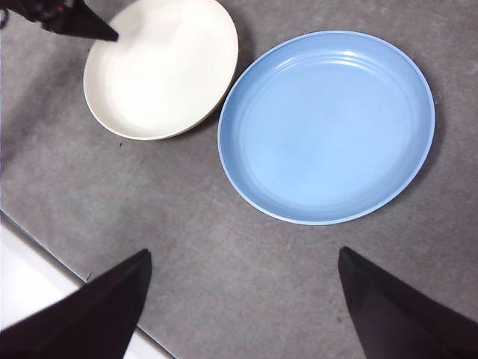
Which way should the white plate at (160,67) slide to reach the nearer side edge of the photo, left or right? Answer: left
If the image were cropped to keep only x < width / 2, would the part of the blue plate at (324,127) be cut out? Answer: yes
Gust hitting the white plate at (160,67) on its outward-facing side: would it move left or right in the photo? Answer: right
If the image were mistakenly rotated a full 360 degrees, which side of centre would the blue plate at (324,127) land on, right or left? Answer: right
